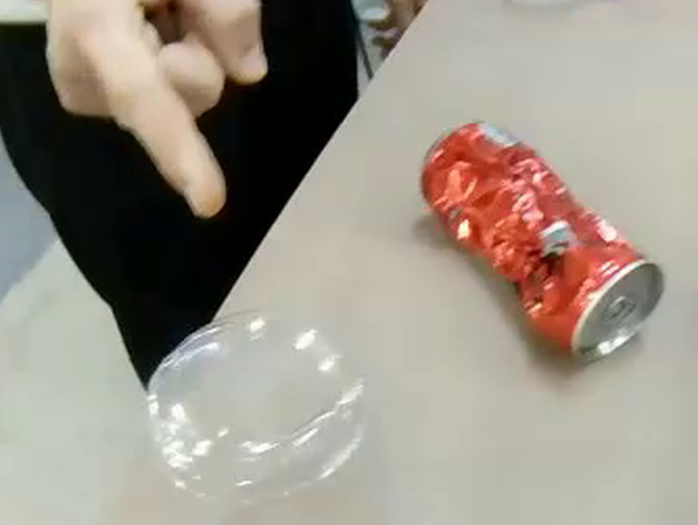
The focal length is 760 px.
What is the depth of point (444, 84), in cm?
46.3
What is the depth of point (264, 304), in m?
0.352
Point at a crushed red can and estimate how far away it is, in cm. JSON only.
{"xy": [590, 289], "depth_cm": 29.0}
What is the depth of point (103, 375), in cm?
155.2
